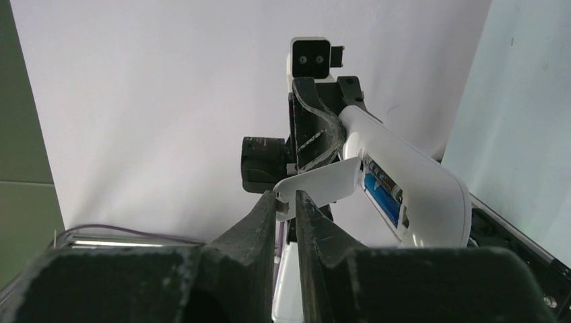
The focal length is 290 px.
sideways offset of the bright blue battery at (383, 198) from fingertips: 1.9 in right.
